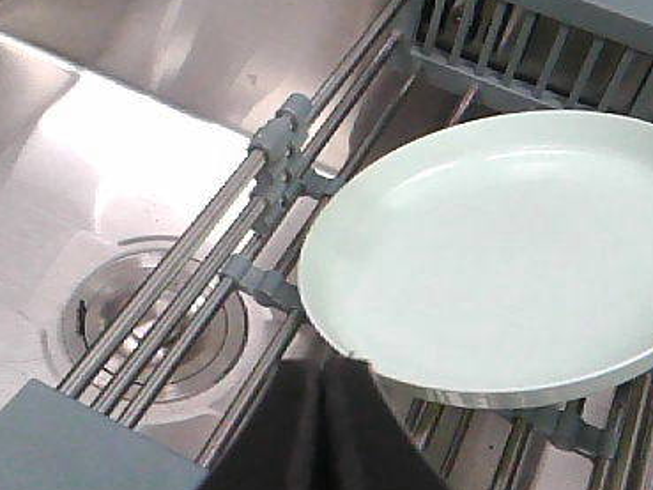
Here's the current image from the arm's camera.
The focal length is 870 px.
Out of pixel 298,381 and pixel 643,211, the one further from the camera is pixel 643,211.
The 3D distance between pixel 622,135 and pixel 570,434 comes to 0.15 metres.
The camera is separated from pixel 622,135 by 0.41 metres.
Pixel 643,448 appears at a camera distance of 0.34 metres.
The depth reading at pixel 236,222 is 0.38 metres.
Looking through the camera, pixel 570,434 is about 0.36 metres away.
